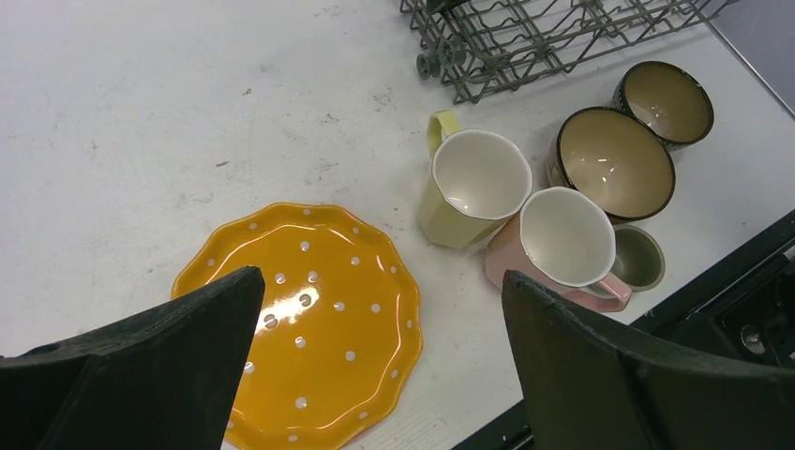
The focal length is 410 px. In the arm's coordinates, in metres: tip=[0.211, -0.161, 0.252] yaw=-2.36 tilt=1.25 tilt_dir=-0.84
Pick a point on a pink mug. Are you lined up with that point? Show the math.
Pink mug: at (553, 244)
Spot straight below the gripper: (350, 334)
Offset right in the image ≈ 0.169 m
Offset up in the image ≈ 0.078 m
Image right, in the arm's axes = (cos(yaw), sin(yaw)) = (cos(-2.36), sin(-2.36)) = (-0.710, -0.704)
Image up, in the arm's axes = (-sin(yaw), cos(yaw)) = (0.704, -0.710)
Move = offset right · image right + offset up · image up = 0.169 · (-0.710, -0.704) + 0.078 · (0.704, -0.710) = (-0.065, -0.174) m
New position = tip + move = (0.211, -0.161) + (-0.065, -0.174) = (0.146, -0.335) m
Length of the move = √((-0.065)² + (-0.174)²) = 0.186 m
Lined up (within 0.02 m)? 0.186 ≥ 0.02, so no
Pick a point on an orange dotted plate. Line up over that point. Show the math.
Orange dotted plate: at (337, 337)
Spot straight below the gripper: (350, 334)
Offset right in the image ≈ -0.010 m
Offset up in the image ≈ -0.001 m
Image right, in the arm's axes = (cos(yaw), sin(yaw)) = (cos(-2.36), sin(-2.36)) = (-0.710, -0.704)
Image up, in the arm's axes = (-sin(yaw), cos(yaw)) = (0.704, -0.710)
Move = offset right · image right + offset up · image up = -0.010 · (-0.710, -0.704) + (-0.001) · (0.704, -0.710) = (0.006, 0.008) m
New position = tip + move = (0.211, -0.161) + (0.006, 0.008) = (0.217, -0.153) m
Length of the move = √(0.006² + 0.008²) = 0.010 m
Lined up already (within 0.02 m)? 0.010 < 0.02, so yes
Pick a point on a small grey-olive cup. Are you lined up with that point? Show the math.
Small grey-olive cup: at (638, 266)
Spot straight below the gripper: (350, 334)
Offset right in the image ≈ 0.291 m
Offset up in the image ≈ 0.077 m
Image right, in the arm's axes = (cos(yaw), sin(yaw)) = (cos(-2.36), sin(-2.36)) = (-0.710, -0.704)
Image up, in the arm's axes = (-sin(yaw), cos(yaw)) = (0.704, -0.710)
Move = offset right · image right + offset up · image up = 0.291 · (-0.710, -0.704) + 0.077 · (0.704, -0.710) = (-0.152, -0.260) m
New position = tip + move = (0.211, -0.161) + (-0.152, -0.260) = (0.059, -0.421) m
Length of the move = √((-0.152)² + (-0.260)²) = 0.301 m
Lined up (within 0.02 m)? 0.301 ≥ 0.02, so no
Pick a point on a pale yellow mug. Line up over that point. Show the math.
Pale yellow mug: at (478, 185)
Spot straight below the gripper: (350, 334)
Offset right in the image ≈ 0.102 m
Offset up in the image ≈ 0.126 m
Image right, in the arm's axes = (cos(yaw), sin(yaw)) = (cos(-2.36), sin(-2.36)) = (-0.710, -0.704)
Image up, in the arm's axes = (-sin(yaw), cos(yaw)) = (0.704, -0.710)
Move = offset right · image right + offset up · image up = 0.102 · (-0.710, -0.704) + 0.126 · (0.704, -0.710) = (0.016, -0.161) m
New position = tip + move = (0.211, -0.161) + (0.016, -0.161) = (0.227, -0.322) m
Length of the move = √(0.016² + (-0.161)²) = 0.162 m
Lined up already (within 0.02 m)? 0.162 ≥ 0.02, so no
